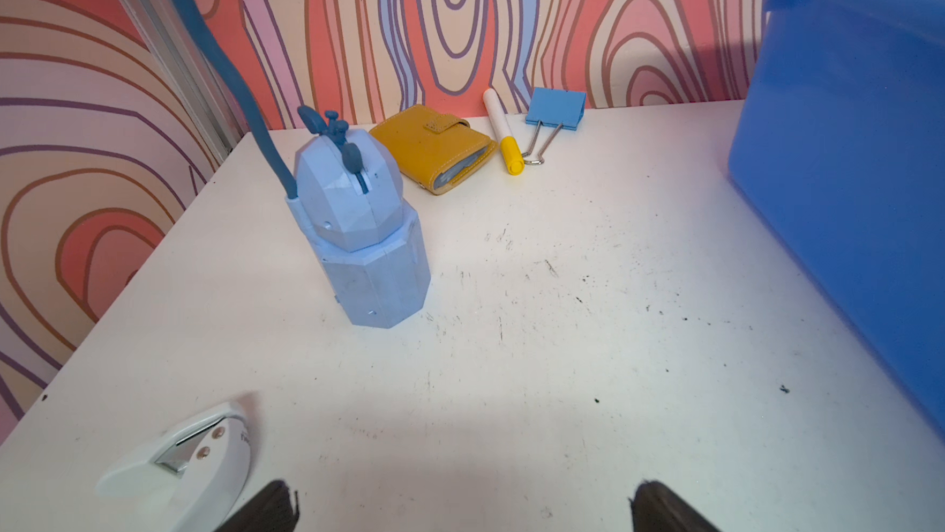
**Question:** How far should I advance the hand so its fingertips are level with the blue basket at (850, 161)?
A: 12.6 centimeters B: 27.2 centimeters
**Answer:** A: 12.6 centimeters

**Question:** In this picture, the blue basket at (850, 161) is left of the gripper or right?
A: left B: right
**Answer:** B: right

**Question:** How far up or down in the gripper frame must the TCP shift to be aligned with the blue basket at (850, 161)?
A: 6.4 centimeters down B: 6.4 centimeters up
**Answer:** B: 6.4 centimeters up

